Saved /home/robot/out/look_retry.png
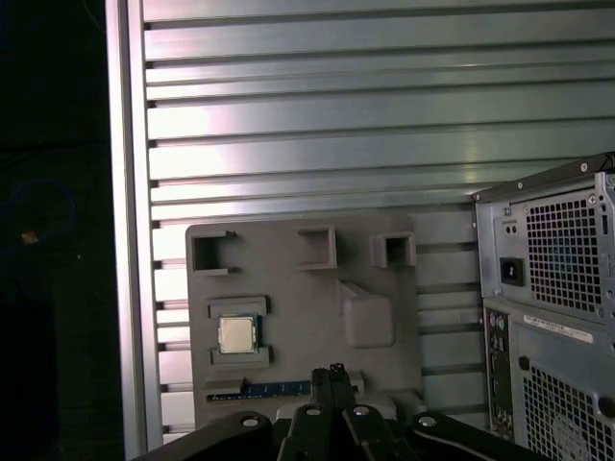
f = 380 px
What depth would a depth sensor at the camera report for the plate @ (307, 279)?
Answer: 0.365 m
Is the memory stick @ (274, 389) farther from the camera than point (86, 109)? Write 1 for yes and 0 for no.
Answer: 0
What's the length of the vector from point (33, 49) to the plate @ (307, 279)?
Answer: 1.408 m
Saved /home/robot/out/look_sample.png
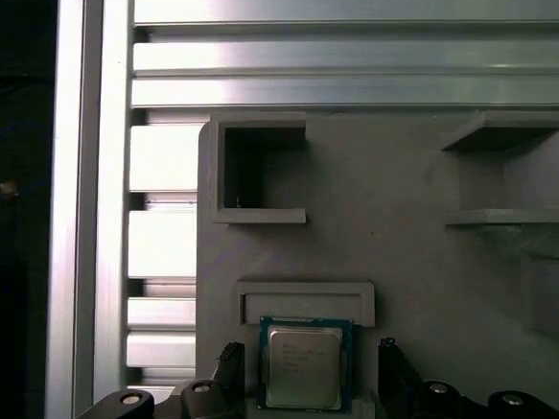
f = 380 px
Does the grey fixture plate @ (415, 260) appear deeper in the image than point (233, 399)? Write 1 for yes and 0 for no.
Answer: 1
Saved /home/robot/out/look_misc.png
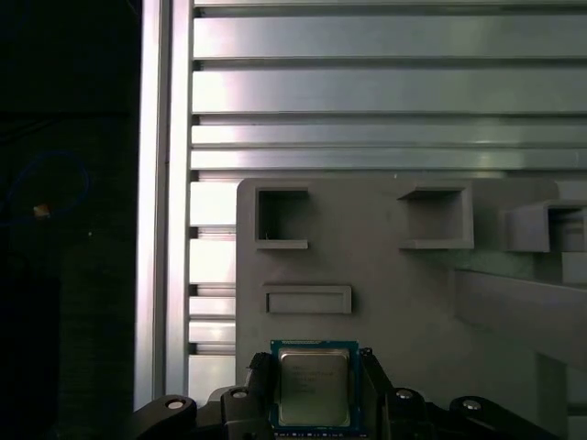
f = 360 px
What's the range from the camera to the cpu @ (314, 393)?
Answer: 0.146 m
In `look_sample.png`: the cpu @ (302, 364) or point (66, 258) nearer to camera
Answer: The cpu @ (302, 364)
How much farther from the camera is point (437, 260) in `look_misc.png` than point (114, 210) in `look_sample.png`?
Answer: 0.062 m
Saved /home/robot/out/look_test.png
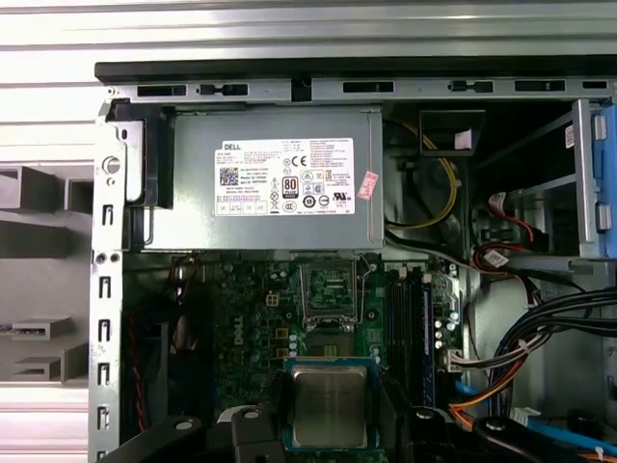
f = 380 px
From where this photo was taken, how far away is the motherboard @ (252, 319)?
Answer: 0.341 m
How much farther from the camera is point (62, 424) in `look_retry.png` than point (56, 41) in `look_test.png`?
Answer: 0.800 m
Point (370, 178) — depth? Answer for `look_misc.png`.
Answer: 0.246 m
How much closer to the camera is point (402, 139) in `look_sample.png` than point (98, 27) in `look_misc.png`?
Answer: 0.978 m
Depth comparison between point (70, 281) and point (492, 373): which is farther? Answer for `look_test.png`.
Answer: Point (70, 281)
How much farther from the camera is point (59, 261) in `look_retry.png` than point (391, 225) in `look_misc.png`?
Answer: 0.965 m
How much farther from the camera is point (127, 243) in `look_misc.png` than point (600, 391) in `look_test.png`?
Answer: 0.756 m
